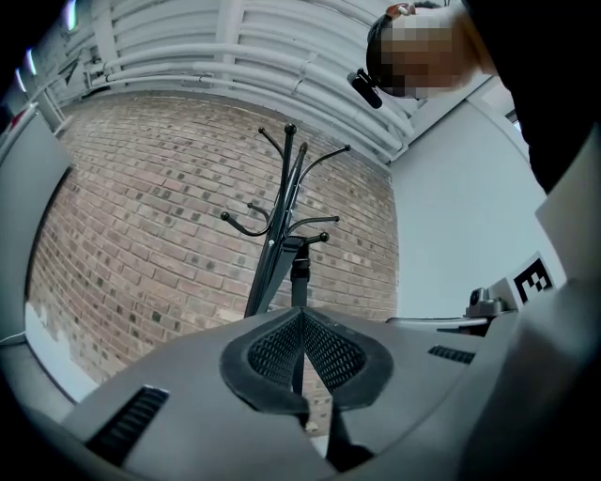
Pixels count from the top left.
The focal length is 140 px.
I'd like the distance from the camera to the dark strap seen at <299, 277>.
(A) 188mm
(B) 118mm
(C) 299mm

C

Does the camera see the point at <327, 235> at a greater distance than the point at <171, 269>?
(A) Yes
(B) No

B

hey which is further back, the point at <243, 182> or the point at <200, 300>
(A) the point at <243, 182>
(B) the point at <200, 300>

A

